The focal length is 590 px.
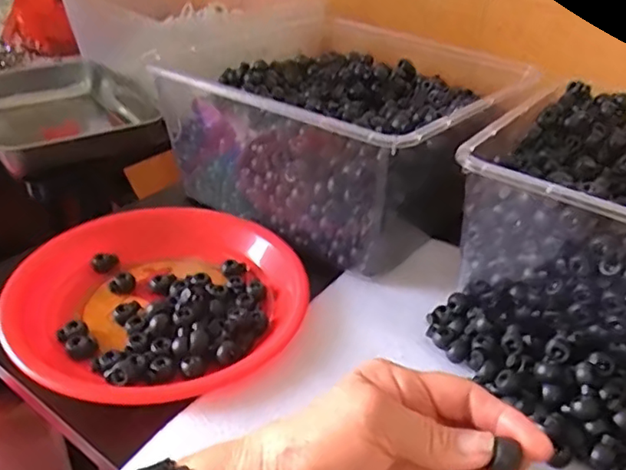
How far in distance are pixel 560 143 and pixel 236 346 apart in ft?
1.10

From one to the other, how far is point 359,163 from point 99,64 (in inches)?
21.78

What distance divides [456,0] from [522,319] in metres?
0.50

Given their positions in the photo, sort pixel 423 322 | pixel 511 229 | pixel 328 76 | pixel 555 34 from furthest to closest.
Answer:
pixel 555 34 → pixel 328 76 → pixel 423 322 → pixel 511 229

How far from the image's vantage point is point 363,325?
1.520 feet

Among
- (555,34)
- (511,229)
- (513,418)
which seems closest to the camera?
(513,418)

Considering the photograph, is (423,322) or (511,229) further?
(423,322)

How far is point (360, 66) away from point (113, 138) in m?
0.29

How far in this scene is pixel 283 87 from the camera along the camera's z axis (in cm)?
59.9

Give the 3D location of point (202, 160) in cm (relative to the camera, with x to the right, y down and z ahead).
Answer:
(-11.0, -7.4, 58.2)

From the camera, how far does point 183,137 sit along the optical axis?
23.07 inches

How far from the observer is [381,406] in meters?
0.28

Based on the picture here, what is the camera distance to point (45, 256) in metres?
0.49

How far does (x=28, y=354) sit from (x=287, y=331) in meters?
0.18

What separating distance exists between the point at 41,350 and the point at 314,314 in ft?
0.66

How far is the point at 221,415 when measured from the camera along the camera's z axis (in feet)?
1.28

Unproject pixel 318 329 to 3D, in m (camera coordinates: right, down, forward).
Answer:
(0.004, 0.072, 0.448)

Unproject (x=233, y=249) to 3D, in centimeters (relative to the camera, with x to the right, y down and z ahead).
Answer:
(-7.3, 1.4, 54.0)

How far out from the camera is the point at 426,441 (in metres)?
0.28

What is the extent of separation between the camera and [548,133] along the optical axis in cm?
52.5

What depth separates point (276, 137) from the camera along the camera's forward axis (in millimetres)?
508

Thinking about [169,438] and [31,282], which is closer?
[169,438]
